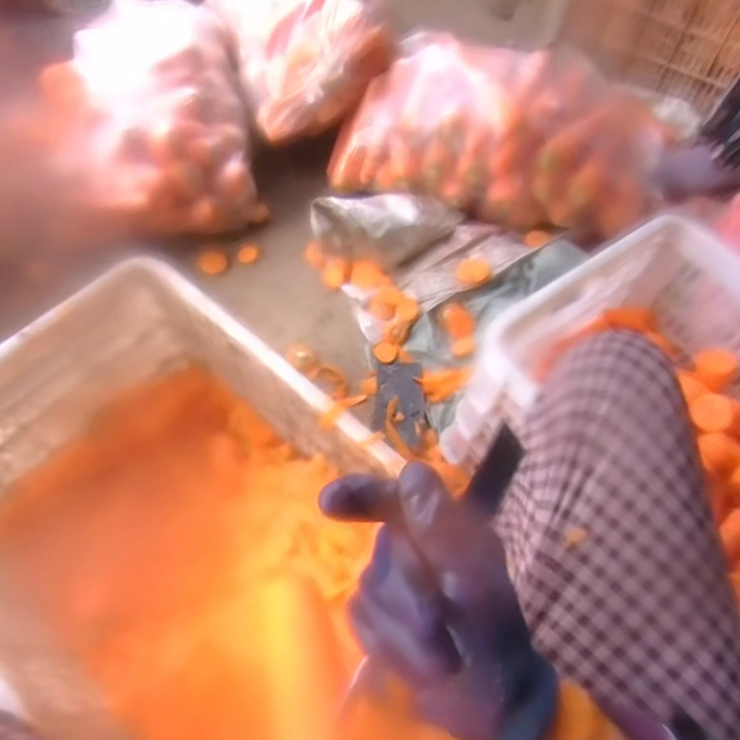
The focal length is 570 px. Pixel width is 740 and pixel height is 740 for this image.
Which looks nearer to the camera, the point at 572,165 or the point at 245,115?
the point at 572,165

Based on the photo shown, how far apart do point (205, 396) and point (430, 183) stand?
0.596 meters

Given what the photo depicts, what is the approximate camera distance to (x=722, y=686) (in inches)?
13.17

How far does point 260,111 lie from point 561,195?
1.891ft

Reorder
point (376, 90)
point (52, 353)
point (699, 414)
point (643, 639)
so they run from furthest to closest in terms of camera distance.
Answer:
point (376, 90) > point (699, 414) > point (52, 353) > point (643, 639)

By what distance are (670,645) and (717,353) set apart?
557mm

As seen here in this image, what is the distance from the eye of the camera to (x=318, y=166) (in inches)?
44.28

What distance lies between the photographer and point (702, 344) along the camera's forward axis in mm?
800

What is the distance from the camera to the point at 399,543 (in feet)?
0.864

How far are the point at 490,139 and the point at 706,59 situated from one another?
0.829 meters

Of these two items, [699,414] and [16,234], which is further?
[16,234]

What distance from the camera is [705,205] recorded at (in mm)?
1203

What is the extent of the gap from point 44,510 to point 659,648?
2.148 ft

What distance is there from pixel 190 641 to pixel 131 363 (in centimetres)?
34.2

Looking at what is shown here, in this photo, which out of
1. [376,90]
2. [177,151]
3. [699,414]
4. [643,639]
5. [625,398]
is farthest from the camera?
[376,90]

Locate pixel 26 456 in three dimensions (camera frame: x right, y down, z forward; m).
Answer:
(-0.425, 0.107, 0.698)

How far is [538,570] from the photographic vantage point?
0.383m

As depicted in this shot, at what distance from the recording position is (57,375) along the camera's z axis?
2.223 ft

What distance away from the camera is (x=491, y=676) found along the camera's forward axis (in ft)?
0.826

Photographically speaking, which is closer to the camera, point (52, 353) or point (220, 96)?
point (52, 353)

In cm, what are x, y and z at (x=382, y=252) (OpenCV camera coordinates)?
(2.1, -20.3, 97.6)

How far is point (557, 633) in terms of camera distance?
360mm

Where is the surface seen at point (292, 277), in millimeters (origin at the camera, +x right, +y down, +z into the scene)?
(-142, -170, 1037)
